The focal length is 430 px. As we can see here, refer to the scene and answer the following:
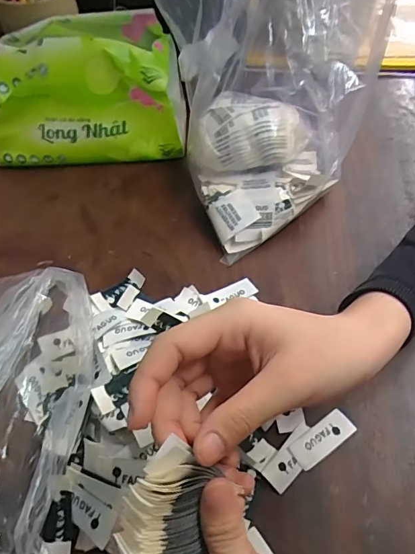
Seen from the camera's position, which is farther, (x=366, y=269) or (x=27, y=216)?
(x=27, y=216)

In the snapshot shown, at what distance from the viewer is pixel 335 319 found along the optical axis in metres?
0.23

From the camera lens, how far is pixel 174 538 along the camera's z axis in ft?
0.59

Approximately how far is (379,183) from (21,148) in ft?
1.20

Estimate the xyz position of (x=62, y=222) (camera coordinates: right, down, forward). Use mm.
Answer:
(-137, -51, 420)

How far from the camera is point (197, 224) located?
1.353ft

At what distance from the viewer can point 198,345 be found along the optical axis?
0.20 metres

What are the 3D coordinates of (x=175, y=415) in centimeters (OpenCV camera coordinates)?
(-1.5, 6.8, 20.9)

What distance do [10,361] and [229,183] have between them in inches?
9.20

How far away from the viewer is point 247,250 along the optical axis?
15.02 inches

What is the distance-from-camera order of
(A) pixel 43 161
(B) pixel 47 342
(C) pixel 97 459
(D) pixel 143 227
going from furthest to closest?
(A) pixel 43 161
(D) pixel 143 227
(B) pixel 47 342
(C) pixel 97 459

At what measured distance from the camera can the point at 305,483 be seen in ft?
0.88

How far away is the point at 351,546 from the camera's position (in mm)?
247

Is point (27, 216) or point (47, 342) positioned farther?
point (27, 216)

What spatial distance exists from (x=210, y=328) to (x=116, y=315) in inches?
6.34

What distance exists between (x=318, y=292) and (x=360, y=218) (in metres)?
0.10

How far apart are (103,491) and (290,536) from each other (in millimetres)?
116

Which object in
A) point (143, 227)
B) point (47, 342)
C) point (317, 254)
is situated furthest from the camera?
point (143, 227)

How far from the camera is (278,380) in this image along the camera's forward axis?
0.20m

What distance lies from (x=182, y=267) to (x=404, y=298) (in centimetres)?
19.0

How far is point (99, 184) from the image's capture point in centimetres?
44.7

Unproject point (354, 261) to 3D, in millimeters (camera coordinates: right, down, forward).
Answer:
(128, -13, 369)

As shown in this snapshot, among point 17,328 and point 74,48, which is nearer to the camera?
point 17,328
